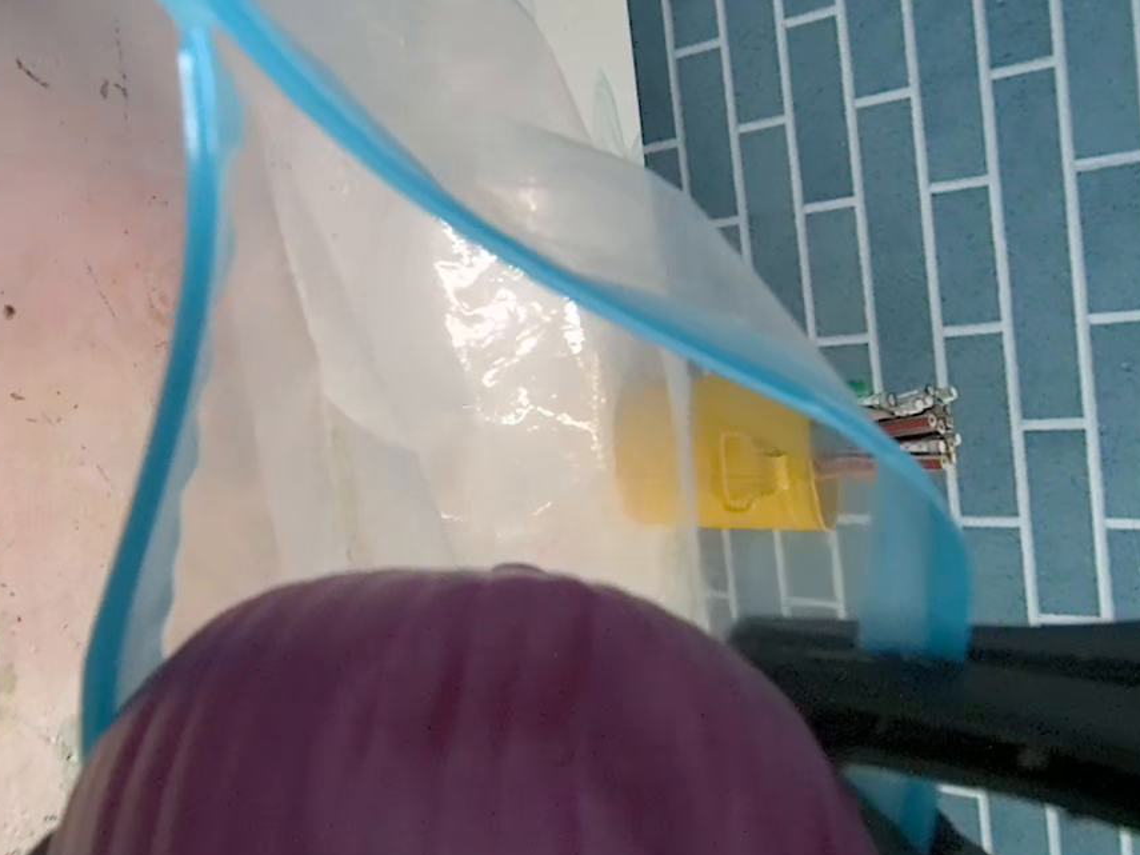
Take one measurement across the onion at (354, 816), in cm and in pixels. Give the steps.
True span ~ 6.3 cm
Edge pixels: (64, 816), (856, 816)
Span in pixels = 856 - 64 = 792 px
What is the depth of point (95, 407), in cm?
24.8
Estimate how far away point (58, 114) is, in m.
0.244
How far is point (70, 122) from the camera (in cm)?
24.7
